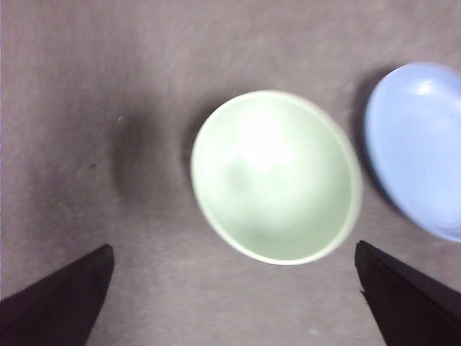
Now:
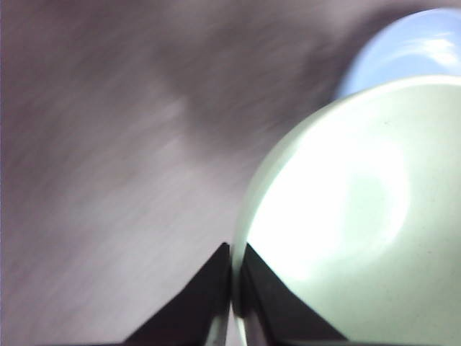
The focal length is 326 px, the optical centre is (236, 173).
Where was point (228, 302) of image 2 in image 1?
on the gripper
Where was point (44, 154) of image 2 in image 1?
[163, 122]
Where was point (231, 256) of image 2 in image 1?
on the gripper
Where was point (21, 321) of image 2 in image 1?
[118, 252]
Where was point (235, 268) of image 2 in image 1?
moved
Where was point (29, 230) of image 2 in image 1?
[142, 175]
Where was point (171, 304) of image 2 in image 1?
on the gripper
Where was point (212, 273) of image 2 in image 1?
on the gripper
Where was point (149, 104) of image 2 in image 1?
hidden
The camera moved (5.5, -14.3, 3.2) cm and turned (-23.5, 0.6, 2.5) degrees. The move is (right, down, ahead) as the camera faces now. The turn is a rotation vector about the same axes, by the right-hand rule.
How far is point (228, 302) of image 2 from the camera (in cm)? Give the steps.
Same point in image 1: it moves with the camera, so can't triangulate
Depth: about 11.0 cm
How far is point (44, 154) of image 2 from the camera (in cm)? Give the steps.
Same point in image 1: (163, 122)
Lens distortion: small
With the camera's turn undone = (163, 122) rotated by (23.5, -0.6, -2.5) degrees = (141, -30)
Parallax in y = -30 - 154 = -184 px
Pixels from centre = -30 - 173 = -203 px
Depth = (focal length * move down - pixels from centre * move ahead) / parallax = (326 * (-14.3) - (-203) * 3.2) / (-184) = (-4661.8 - (-649.6)) / (-184) = -4012.2 / (-184) = 21.8 cm
